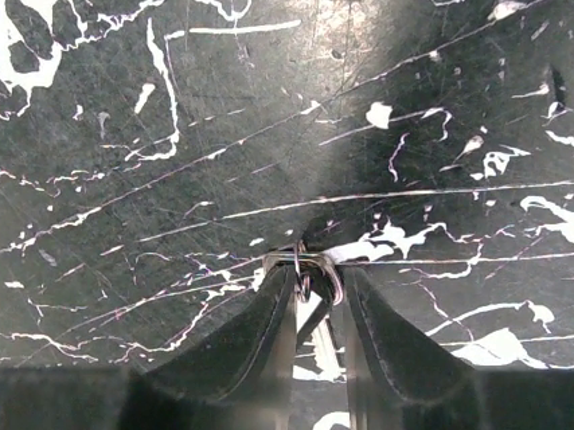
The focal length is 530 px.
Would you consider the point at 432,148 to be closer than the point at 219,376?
No

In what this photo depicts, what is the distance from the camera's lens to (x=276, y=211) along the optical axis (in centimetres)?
15.3

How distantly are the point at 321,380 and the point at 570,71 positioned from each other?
0.425 feet

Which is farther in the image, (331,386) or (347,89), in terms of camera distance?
(331,386)

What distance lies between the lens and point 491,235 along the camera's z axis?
134mm

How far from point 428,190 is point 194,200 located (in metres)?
0.070

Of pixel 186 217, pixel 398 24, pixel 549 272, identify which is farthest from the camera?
pixel 186 217

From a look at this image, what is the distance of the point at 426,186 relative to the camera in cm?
13.2

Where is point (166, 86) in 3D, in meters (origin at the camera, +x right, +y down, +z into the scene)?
(-0.032, -0.034, 0.142)

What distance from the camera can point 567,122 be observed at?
0.112m

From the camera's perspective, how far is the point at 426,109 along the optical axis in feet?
0.399

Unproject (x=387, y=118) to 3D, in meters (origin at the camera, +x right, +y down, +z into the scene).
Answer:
(0.025, -0.023, 0.126)

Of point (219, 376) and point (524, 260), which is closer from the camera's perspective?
point (219, 376)

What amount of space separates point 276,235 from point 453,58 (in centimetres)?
7.2

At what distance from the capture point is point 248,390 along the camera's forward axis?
69mm

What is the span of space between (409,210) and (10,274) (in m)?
0.162

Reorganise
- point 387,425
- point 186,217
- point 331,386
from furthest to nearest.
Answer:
point 331,386, point 186,217, point 387,425

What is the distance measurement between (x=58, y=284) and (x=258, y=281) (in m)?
0.086

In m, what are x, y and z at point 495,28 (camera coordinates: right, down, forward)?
(0.044, -0.039, 0.107)

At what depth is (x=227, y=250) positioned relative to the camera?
16.8cm

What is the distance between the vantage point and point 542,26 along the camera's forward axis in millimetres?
104

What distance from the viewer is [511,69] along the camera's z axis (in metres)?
0.110

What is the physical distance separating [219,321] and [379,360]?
0.375 ft
